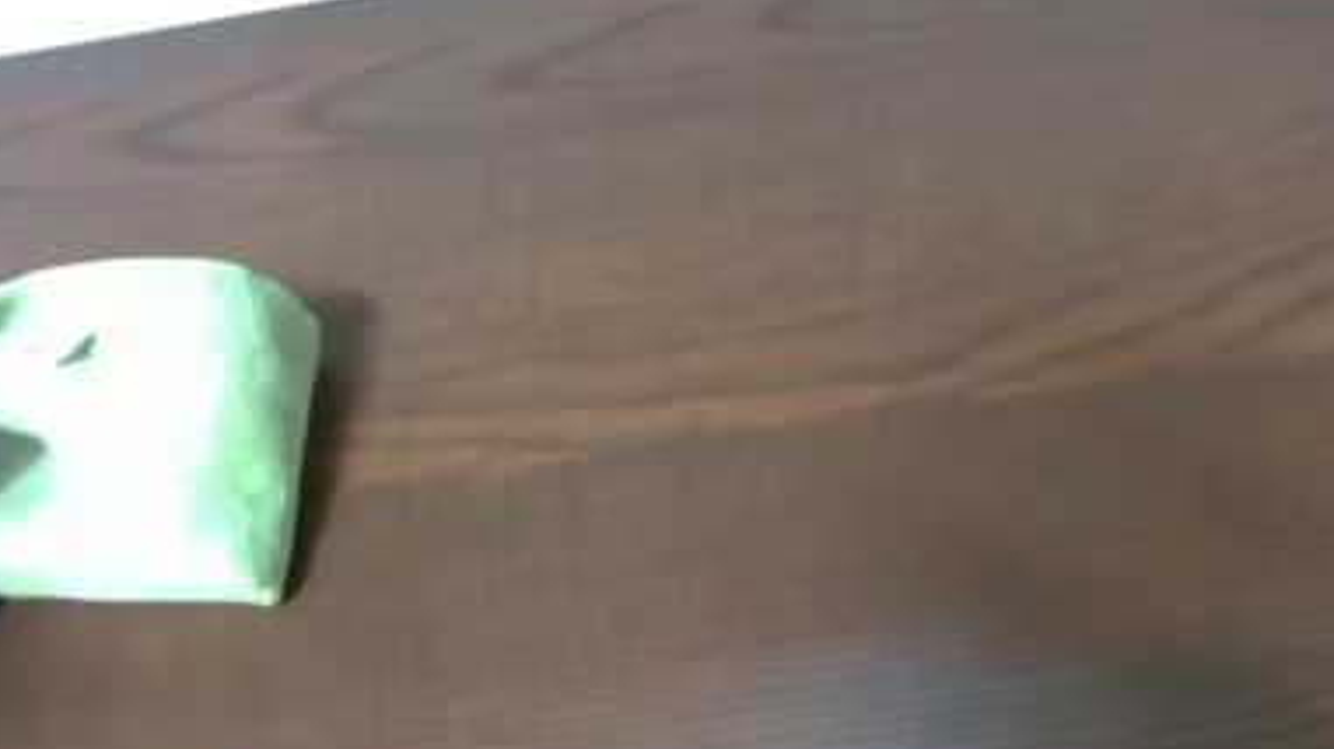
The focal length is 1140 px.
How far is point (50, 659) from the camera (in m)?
0.403
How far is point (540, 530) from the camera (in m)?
0.408
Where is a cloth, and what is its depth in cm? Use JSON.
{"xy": [131, 358], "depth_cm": 40.0}
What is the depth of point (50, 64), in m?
0.624
